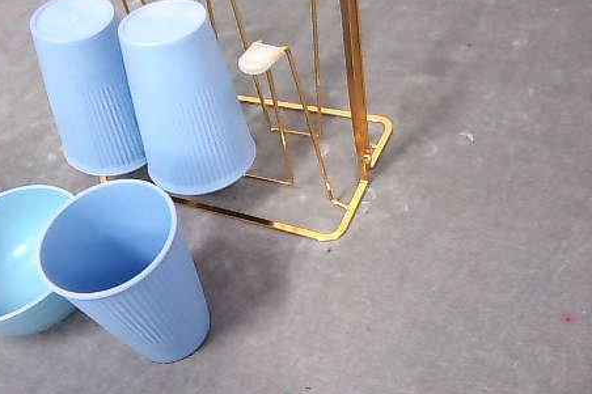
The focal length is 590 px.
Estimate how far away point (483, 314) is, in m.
0.371
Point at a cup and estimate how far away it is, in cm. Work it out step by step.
Position in the image: (199, 147)
Opposite edges: (136, 112), (231, 80)
Span in the image = sqrt((231 - 136)^2 + (112 - 80)^2) = 100 px
True span: about 6.6 cm
Depth = focal length * true span / span in the image = 590 * 6.6 / 100 = 38.9 cm
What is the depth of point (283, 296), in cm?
41.2
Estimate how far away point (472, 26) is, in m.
0.525
